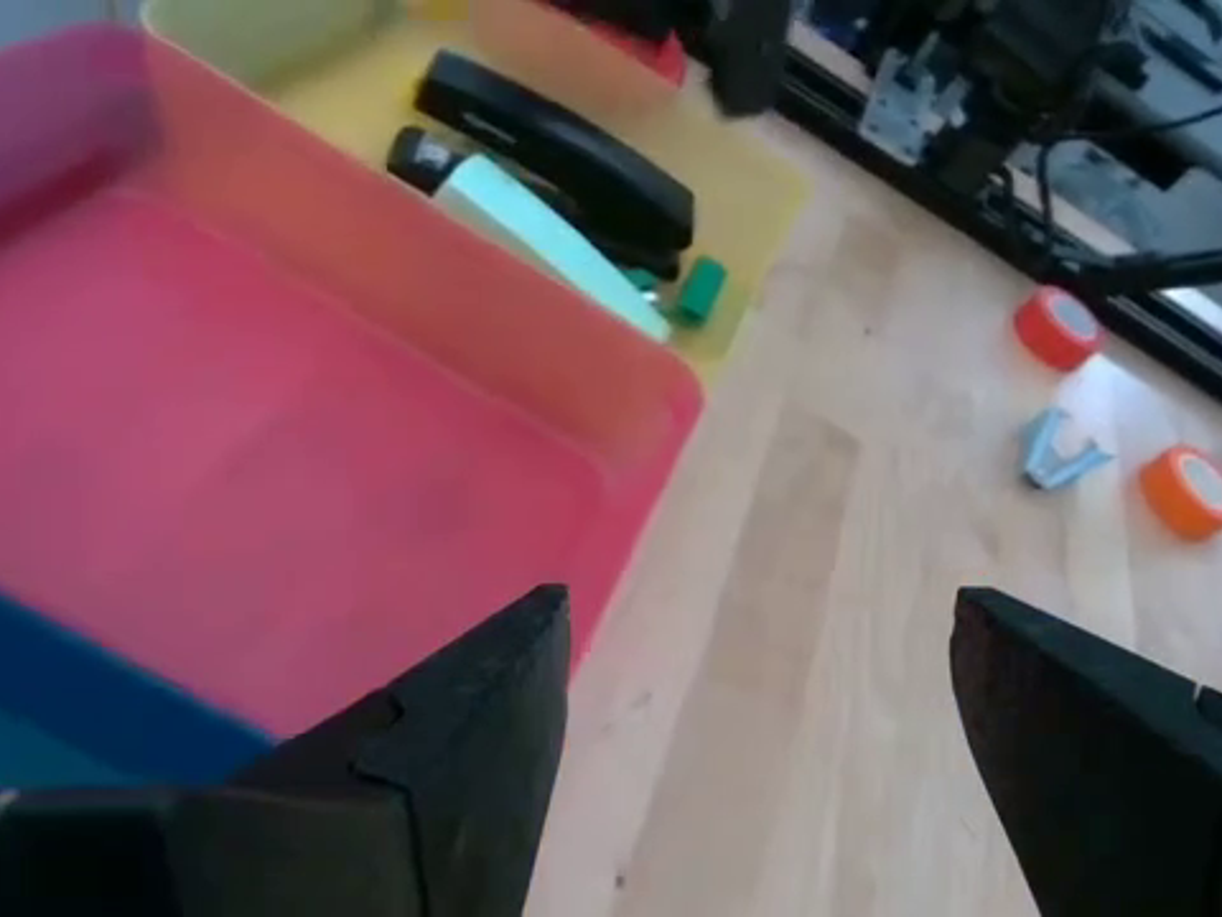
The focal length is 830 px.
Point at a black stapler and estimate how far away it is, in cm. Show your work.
Location: (556, 146)
Opposite edges: (430, 65), (692, 242)
Size in the image = √((692 − 430)² + (242 − 65)²) = 316 px
True size ≈ 14.7 cm
Depth = focal length × true size / size in the image = 830 × 14.7 / 316 = 38.6 cm
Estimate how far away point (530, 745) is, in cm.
8.7
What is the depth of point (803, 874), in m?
0.29
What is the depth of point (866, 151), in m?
0.62
